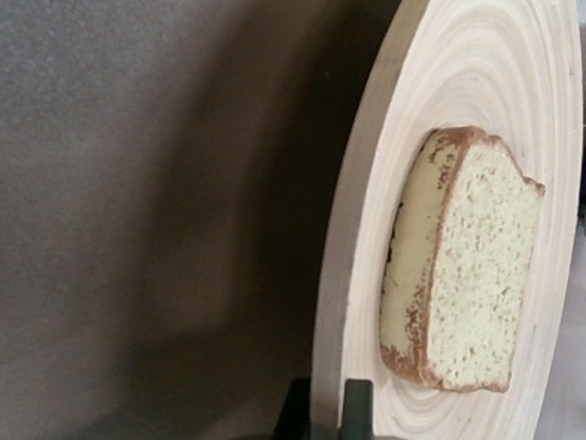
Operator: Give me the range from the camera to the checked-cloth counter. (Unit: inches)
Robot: Not in this picture.
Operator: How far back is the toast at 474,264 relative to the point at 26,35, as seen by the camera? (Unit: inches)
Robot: 4.4 inches.
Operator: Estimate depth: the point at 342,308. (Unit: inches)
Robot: 5.1 inches.
